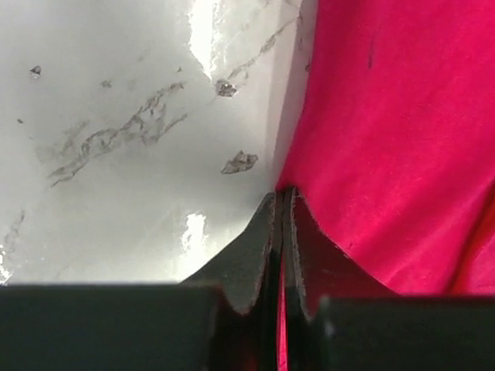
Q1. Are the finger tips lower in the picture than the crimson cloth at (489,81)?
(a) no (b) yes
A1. (b)

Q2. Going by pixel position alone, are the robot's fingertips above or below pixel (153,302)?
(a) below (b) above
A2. (b)

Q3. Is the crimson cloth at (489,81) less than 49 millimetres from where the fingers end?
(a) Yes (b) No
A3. (b)

